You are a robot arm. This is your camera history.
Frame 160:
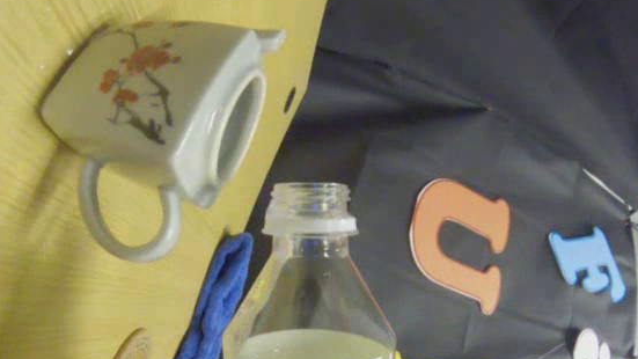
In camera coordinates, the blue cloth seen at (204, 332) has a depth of 426mm.
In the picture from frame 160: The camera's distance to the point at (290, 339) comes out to 103mm.
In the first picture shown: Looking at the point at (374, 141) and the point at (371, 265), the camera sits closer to the point at (371, 265).
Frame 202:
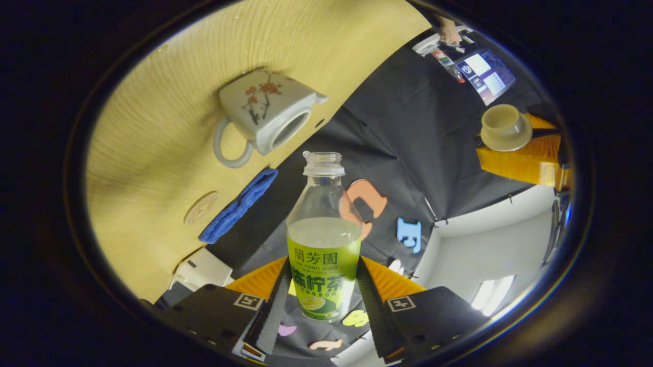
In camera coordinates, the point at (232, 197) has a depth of 396mm.
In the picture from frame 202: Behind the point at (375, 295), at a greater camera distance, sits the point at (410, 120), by 689mm.
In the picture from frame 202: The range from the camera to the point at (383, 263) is 963mm.
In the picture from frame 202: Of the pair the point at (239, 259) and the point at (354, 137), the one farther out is the point at (354, 137).
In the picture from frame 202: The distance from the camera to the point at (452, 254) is 1753mm.
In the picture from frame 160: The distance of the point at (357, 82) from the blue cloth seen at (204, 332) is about 847mm.
